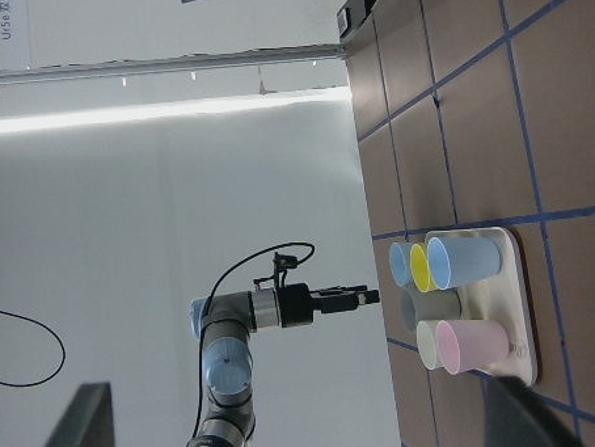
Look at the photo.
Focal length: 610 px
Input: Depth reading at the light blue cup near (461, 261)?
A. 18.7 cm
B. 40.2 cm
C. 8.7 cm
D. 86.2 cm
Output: D
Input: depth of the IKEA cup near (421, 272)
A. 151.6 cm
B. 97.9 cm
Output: B
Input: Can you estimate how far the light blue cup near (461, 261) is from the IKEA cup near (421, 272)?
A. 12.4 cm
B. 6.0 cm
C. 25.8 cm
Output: A
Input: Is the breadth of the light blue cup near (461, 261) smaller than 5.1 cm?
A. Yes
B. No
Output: B
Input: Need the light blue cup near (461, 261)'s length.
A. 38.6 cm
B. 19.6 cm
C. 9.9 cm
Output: C
